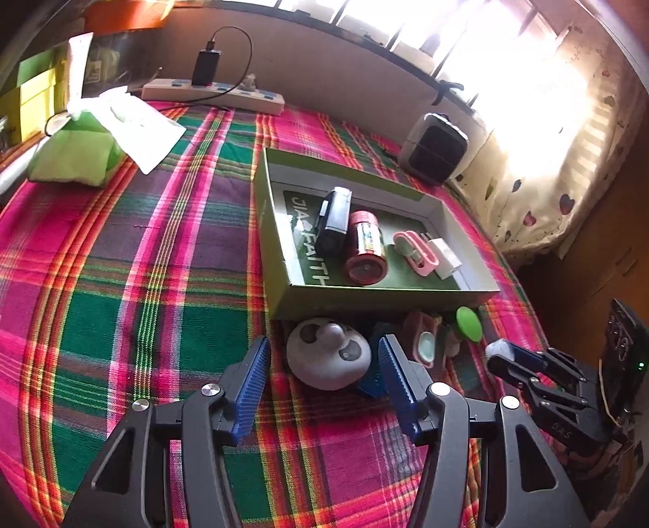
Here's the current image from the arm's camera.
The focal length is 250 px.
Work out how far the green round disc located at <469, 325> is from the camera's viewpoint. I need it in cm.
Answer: About 17.3 centimeters.
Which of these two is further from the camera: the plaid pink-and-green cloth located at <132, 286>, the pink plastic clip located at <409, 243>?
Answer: The pink plastic clip.
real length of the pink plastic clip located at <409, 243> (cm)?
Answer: 5.1 centimeters or so.
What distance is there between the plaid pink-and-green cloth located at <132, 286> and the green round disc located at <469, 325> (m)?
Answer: roughly 0.238 meters
